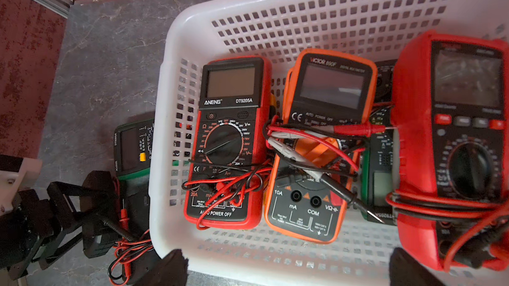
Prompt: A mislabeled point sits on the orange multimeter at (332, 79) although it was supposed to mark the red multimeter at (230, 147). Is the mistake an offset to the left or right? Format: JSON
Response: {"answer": "right"}

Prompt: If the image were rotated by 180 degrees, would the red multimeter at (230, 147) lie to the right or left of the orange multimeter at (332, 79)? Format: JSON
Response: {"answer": "right"}

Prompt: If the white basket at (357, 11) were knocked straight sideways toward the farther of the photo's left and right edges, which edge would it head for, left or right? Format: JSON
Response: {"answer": "left"}

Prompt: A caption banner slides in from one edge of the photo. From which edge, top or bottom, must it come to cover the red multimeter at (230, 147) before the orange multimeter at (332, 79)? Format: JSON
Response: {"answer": "bottom"}

